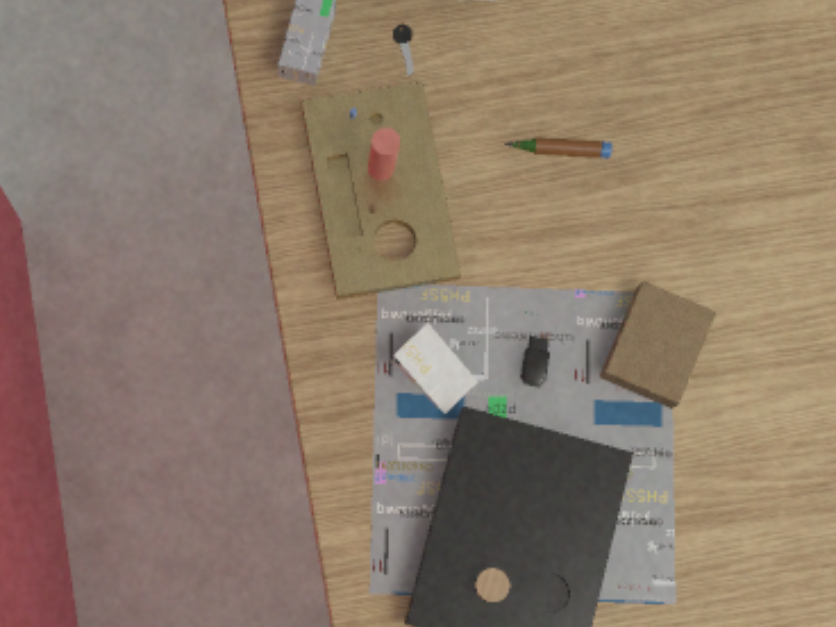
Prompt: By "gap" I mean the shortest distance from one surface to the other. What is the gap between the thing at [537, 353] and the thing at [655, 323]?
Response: 5 cm

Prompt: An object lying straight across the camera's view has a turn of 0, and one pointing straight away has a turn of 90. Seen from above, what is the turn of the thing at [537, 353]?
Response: 81°

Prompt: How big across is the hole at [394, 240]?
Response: 4 cm

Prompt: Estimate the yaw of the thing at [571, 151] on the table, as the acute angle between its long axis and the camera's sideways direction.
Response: 3°

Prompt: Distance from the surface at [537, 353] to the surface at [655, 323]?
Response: 10 cm

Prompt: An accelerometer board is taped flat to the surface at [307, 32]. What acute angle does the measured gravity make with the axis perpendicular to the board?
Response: 0°

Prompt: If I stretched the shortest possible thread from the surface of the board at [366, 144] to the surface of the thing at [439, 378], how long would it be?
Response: 4 cm

